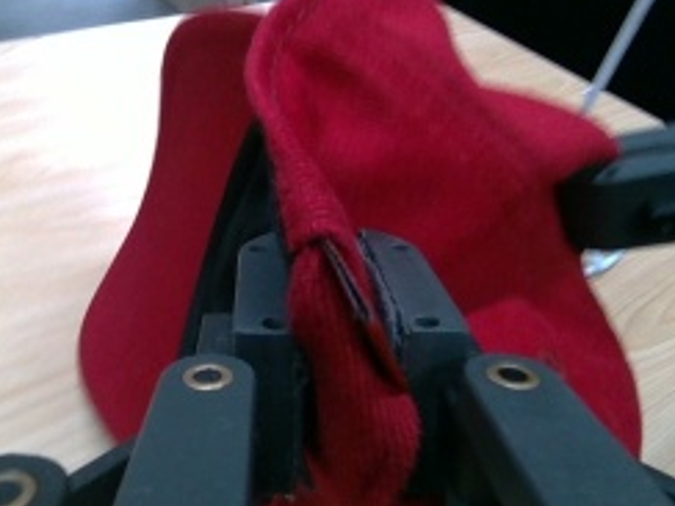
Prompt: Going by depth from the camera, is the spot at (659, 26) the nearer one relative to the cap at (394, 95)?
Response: nope

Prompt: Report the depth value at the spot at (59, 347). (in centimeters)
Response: 26.8

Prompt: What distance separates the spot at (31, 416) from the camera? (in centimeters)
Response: 24.1

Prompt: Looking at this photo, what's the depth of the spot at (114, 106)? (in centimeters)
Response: 42.5

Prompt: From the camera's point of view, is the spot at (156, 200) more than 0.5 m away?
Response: nope

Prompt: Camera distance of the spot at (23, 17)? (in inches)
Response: 67.1

